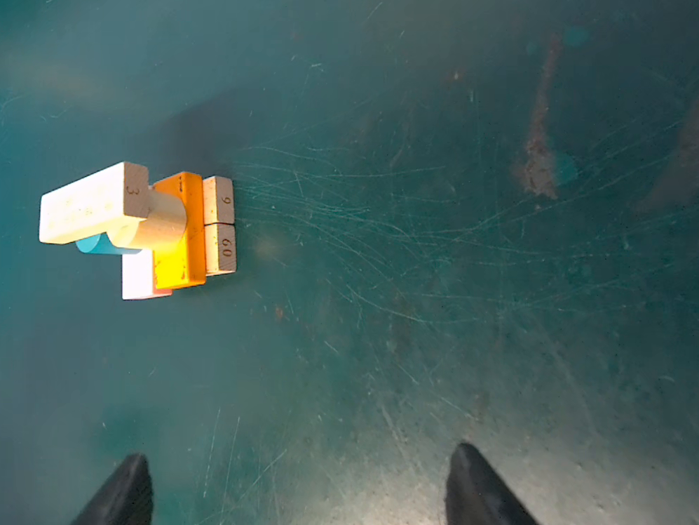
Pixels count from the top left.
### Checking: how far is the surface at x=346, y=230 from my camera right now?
224 mm

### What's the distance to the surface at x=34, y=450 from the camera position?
370 mm

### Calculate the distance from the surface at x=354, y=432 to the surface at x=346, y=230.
84 mm

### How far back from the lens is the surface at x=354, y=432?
220 mm

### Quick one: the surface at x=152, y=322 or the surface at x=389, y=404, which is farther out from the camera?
The surface at x=152, y=322

